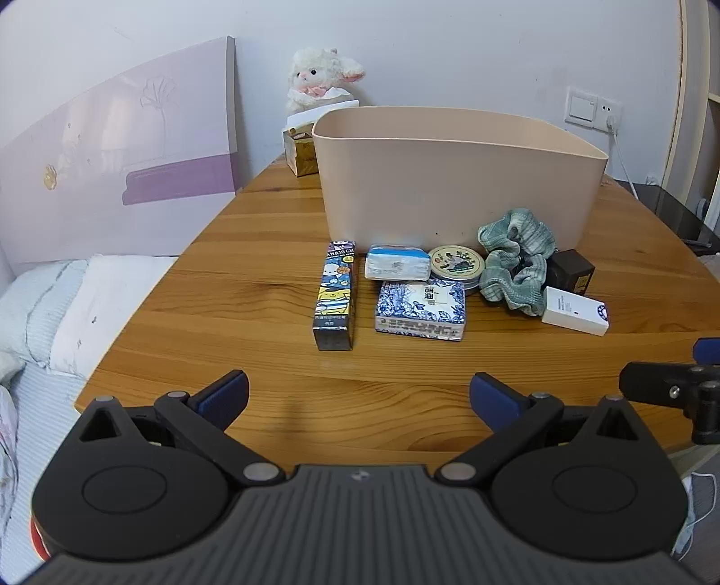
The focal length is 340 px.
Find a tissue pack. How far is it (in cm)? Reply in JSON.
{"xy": [398, 262], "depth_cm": 24.6}
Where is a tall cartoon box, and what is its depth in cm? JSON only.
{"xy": [337, 295], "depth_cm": 24.4}
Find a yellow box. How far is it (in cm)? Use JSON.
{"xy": [301, 152], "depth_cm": 50.2}
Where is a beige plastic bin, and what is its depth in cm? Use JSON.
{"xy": [454, 180], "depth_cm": 25.7}
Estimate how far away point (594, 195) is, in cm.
26.6
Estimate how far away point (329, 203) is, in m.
0.296
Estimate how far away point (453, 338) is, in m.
0.236
